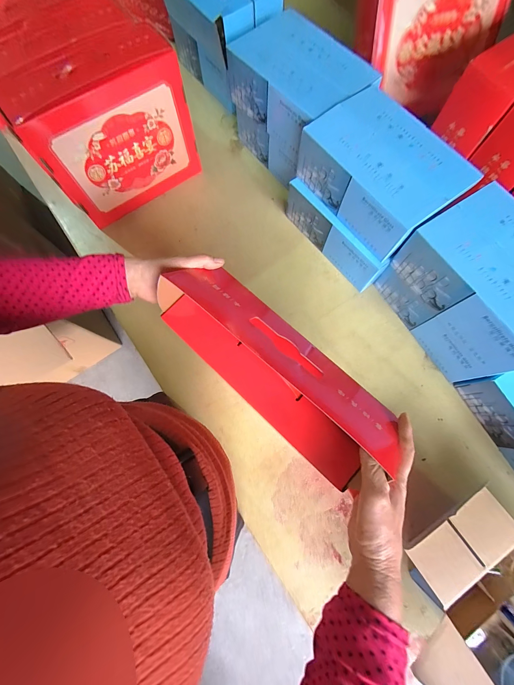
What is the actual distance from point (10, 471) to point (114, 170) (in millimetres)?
691

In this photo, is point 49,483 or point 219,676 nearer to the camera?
point 49,483

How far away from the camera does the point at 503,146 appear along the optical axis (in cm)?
55.0

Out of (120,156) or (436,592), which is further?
(120,156)

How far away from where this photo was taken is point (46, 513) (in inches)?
6.57

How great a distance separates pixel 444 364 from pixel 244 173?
70.6cm

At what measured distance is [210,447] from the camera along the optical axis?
40.1 centimetres

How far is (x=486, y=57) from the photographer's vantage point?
0.494 metres

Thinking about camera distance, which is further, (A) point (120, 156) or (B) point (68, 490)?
(A) point (120, 156)

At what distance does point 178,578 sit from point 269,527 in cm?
42.6

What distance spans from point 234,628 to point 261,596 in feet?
0.562

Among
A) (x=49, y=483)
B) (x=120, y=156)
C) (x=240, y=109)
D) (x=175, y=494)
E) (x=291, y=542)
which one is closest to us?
(x=49, y=483)

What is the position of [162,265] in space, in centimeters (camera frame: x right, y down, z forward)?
(-12.5, -10.2, 36.3)

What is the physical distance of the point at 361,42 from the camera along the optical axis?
64.2 centimetres

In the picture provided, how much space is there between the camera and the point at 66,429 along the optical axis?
20.9cm

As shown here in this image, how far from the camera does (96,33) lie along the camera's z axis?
20.57 inches

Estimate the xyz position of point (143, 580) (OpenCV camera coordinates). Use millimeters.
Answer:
(-76, 159, 183)

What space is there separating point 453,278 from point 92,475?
1.900 ft

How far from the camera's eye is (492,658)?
492 mm

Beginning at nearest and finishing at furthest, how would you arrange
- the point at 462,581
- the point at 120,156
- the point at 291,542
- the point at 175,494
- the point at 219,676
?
the point at 175,494 → the point at 462,581 → the point at 291,542 → the point at 120,156 → the point at 219,676

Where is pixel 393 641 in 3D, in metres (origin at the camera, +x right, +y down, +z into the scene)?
(0.113, 0.247, 0.226)

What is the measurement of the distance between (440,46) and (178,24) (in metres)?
0.673

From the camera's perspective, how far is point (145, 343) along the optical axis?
662 mm
